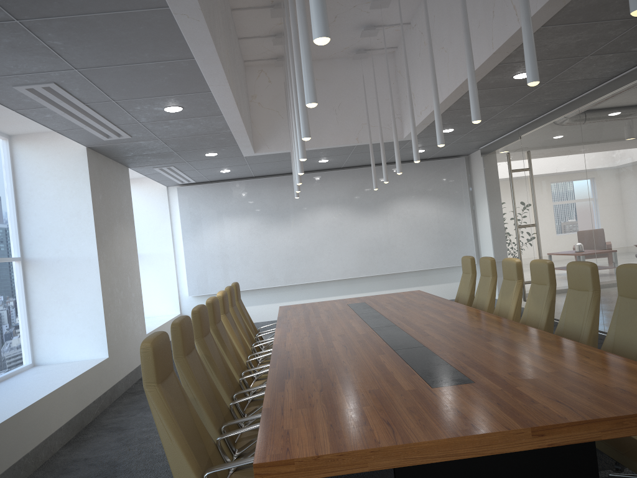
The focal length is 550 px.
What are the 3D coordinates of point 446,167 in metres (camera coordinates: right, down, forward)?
(2.96, -1.65, 12.70)

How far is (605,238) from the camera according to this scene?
7.63m

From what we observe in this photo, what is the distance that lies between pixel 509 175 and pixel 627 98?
339 centimetres

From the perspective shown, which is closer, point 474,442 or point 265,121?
point 474,442

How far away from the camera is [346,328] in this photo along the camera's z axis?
19.4 ft

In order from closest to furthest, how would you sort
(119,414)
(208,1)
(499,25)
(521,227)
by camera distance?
(208,1) < (499,25) < (119,414) < (521,227)

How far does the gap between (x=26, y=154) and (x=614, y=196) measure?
26.0ft

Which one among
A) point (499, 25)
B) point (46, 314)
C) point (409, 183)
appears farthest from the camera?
point (409, 183)

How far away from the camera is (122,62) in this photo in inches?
180

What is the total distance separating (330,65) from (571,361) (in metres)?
7.27

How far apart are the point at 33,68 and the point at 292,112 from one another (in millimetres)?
2653

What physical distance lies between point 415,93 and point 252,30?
2.62 metres

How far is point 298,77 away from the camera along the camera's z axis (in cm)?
419

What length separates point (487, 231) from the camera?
12198 mm

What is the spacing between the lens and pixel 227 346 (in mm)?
5545

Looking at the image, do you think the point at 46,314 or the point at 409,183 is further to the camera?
the point at 409,183

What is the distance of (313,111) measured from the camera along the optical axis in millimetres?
9544

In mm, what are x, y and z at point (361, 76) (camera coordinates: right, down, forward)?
(741, -2819, 9598)

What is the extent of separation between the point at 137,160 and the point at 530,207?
683 cm

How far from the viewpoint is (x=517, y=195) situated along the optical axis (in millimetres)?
10357

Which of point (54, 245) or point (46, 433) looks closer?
point (46, 433)

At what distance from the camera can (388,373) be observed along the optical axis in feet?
12.3

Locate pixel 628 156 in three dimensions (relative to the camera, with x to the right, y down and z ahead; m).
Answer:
(3.90, -1.04, 6.93)
